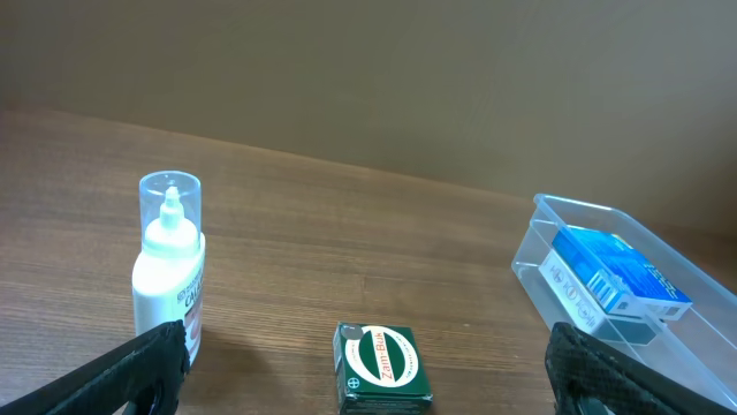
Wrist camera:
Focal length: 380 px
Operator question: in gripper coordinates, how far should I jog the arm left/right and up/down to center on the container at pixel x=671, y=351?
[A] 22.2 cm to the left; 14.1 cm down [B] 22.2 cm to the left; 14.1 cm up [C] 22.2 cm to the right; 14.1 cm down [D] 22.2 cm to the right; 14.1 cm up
C
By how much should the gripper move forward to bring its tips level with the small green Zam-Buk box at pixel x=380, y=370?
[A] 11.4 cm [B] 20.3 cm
A
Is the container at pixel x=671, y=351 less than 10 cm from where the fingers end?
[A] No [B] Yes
A
